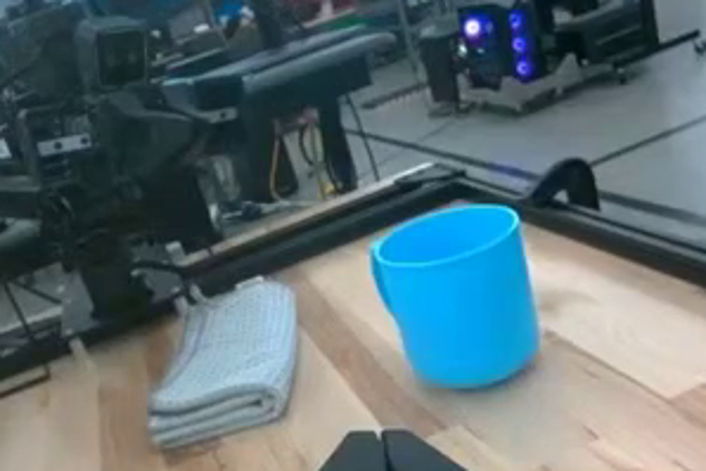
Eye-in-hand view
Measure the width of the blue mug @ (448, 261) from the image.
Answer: 8.2 centimeters
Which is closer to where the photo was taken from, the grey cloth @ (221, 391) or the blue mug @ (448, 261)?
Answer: the blue mug
